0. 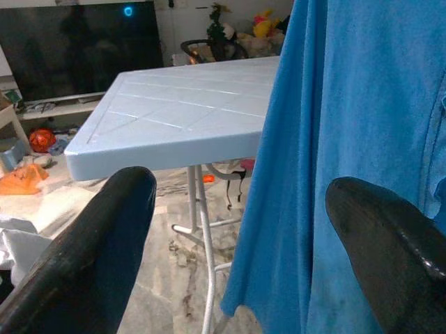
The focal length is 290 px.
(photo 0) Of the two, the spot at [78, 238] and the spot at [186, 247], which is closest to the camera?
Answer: spot at [78, 238]
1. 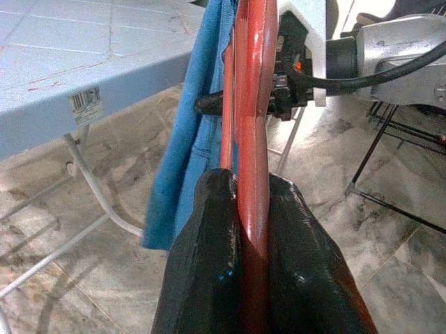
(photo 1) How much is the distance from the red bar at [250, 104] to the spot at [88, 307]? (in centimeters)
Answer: 93.1
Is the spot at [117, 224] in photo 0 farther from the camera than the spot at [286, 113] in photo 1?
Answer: no
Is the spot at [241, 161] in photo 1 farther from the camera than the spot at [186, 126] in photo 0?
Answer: no
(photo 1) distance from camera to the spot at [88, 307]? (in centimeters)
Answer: 80.5
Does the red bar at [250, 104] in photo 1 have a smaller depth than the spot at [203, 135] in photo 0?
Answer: yes
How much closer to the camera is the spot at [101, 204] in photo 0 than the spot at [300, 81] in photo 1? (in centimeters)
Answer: 14.5
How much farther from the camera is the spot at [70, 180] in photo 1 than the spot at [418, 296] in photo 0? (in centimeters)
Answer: 102.5
